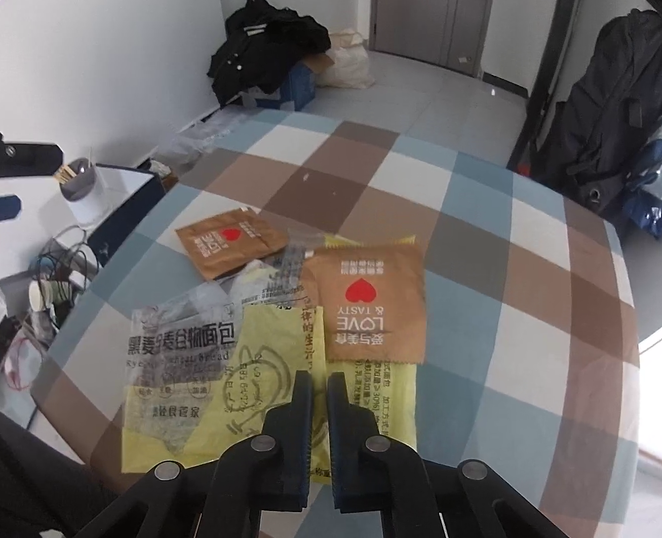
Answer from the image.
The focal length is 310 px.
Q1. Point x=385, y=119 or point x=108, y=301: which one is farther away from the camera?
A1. Of the pair point x=385, y=119 and point x=108, y=301, the one farther out is point x=385, y=119.

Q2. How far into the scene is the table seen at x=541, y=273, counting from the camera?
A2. The table seen at x=541, y=273 is at a depth of 20.7 centimetres.

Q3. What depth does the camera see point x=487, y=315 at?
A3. From the lens, point x=487, y=315 is about 18.6 centimetres away.

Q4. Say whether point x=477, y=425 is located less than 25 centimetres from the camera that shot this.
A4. yes

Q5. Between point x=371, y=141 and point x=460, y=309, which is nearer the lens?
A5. Comparing point x=460, y=309 and point x=371, y=141, the smaller distance from the camera belongs to point x=460, y=309.

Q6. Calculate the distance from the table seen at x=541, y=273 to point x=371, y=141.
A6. The Euclidean distance from the table seen at x=541, y=273 to point x=371, y=141 measures 20.2 centimetres.

